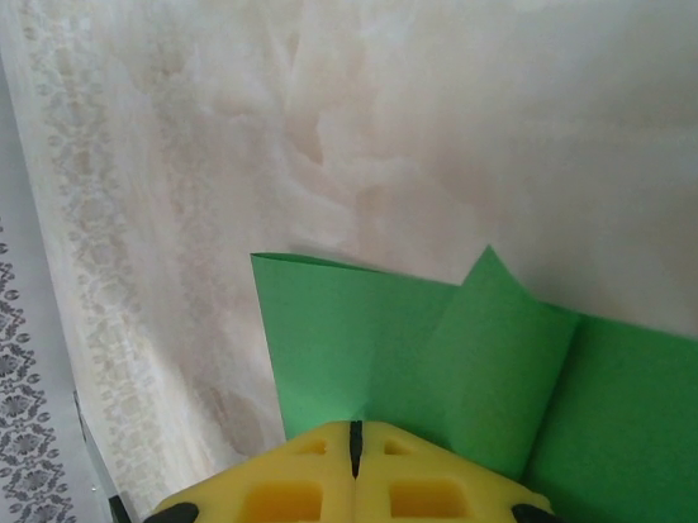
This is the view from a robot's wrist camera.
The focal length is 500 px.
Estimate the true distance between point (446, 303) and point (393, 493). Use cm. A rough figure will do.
Best guess: 3 centimetres.
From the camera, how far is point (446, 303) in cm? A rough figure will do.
I'd estimate 8 centimetres.
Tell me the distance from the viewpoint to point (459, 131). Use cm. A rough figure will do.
About 7 centimetres from the camera.
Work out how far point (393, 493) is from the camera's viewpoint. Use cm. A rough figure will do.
Roughly 7 centimetres.
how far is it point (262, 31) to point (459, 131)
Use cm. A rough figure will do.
Somewhere around 6 centimetres.
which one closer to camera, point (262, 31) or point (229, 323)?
Point (262, 31), it seems.
